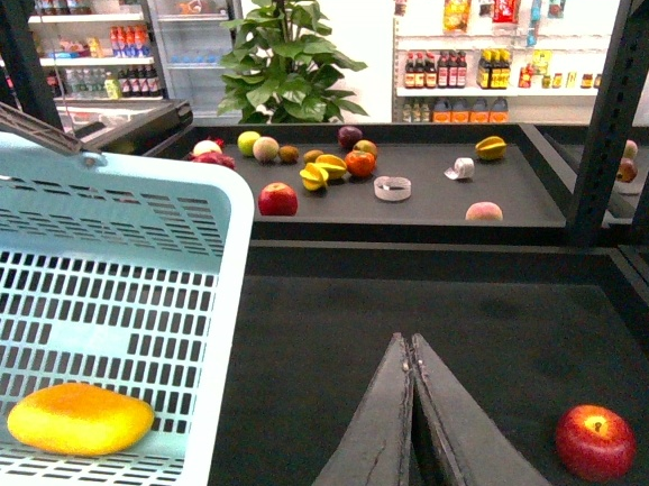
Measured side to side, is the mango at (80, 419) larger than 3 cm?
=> Yep
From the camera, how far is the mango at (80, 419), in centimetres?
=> Around 40.0 cm
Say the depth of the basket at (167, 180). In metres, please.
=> Around 0.342 m
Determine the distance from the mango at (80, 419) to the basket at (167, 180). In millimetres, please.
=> Around 240 mm
